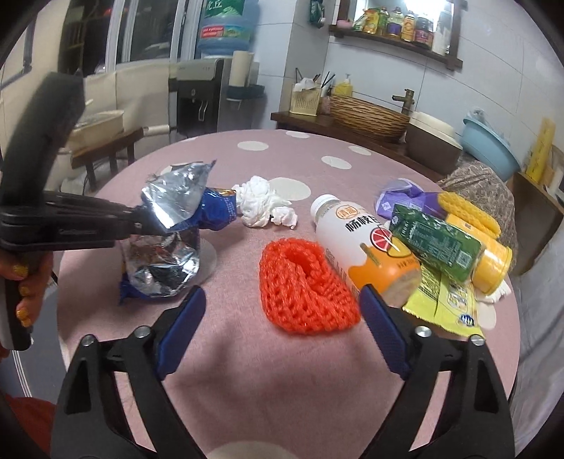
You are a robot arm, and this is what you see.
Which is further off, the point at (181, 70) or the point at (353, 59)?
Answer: point at (353, 59)
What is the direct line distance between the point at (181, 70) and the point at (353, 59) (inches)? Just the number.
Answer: 36.9
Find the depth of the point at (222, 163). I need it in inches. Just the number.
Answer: 14.7
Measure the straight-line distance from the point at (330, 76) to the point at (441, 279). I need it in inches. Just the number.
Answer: 50.9
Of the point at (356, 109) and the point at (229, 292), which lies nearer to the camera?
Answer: point at (229, 292)
